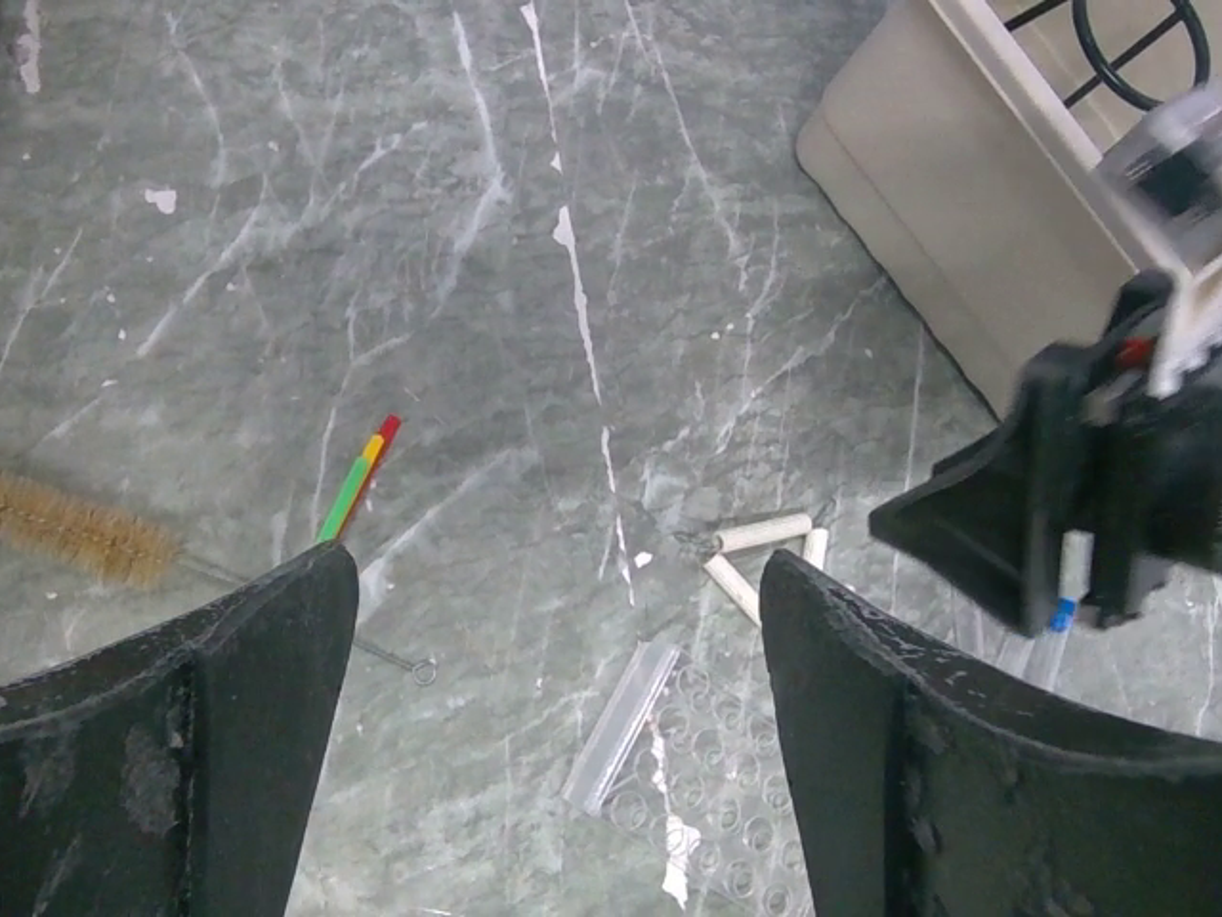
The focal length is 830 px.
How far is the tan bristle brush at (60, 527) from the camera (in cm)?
29.4
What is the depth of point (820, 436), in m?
0.43
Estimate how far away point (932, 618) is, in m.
0.43
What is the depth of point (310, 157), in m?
0.37
